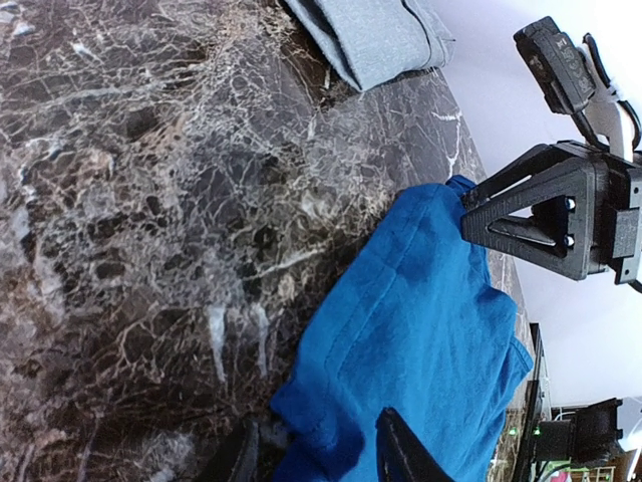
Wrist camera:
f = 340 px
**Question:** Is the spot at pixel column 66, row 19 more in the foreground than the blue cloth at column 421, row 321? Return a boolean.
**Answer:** true

